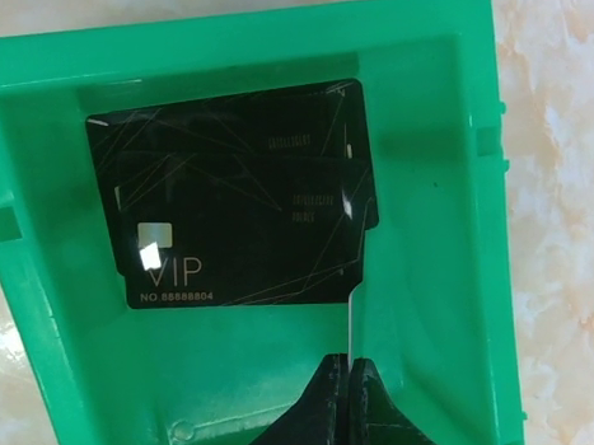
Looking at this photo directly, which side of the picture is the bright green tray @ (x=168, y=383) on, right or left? Left
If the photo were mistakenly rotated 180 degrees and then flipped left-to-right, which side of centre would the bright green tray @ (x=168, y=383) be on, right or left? Left
